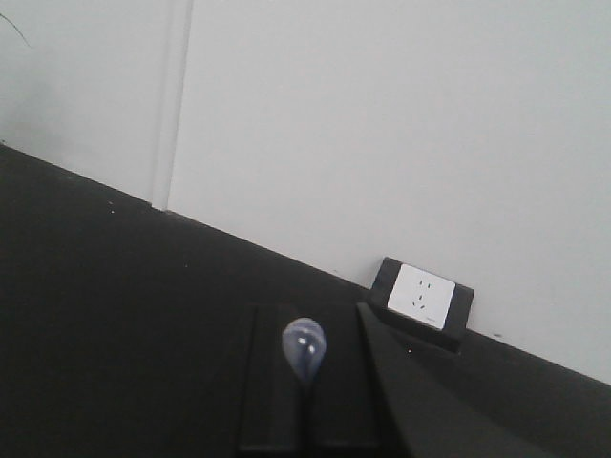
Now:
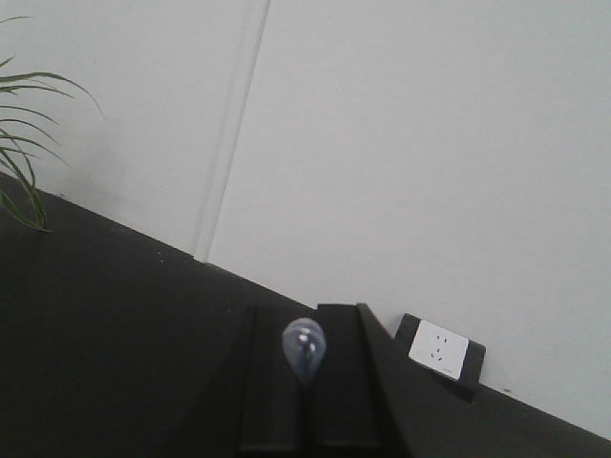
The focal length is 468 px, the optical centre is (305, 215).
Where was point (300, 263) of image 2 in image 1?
[267, 207]
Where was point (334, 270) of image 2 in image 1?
[305, 213]
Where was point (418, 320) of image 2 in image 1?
[399, 264]
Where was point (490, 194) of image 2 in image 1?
[480, 117]
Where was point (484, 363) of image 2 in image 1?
[472, 307]
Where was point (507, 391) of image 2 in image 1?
[497, 336]
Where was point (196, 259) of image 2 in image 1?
[154, 206]
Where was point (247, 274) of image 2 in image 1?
[211, 221]
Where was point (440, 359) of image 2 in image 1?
[422, 307]
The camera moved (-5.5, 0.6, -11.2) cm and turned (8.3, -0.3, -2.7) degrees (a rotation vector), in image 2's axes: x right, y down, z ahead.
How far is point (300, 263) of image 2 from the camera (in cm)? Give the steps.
Same point in image 1: (267, 207)
Lens distortion: small
Corrected for the turn = (267, 207) rotated by (-8.3, 0.3, 2.7) degrees = (268, 273)
Disparity in x = 268 - 300 = -32 px
Pixels from centre = 268 - 305 = -37 px
Depth = (focal length * move right - pixels from centre * move ahead) / disparity = (468 * (-5.5) - (-37) * (-11.2)) / (-32) = (-2574 - 414.4) / (-32) = -2988.4 / (-32) = 93.4 cm
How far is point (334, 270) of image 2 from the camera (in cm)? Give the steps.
Same point in image 1: (305, 213)
Lens distortion: small
Corrected for the turn = (305, 213) rotated by (-8.3, 0.3, 2.7) degrees = (306, 281)
Disparity in x = 306 - 334 = -28 px
Pixels from centre = 306 - 305 = 1 px
Depth = (focal length * move right - pixels from centre * move ahead) / disparity = (468 * (-5.5) - 1 * (-11.2)) / (-28) = (-2574 - (-11.2)) / (-28) = -2562.8 / (-28) = 91.5 cm
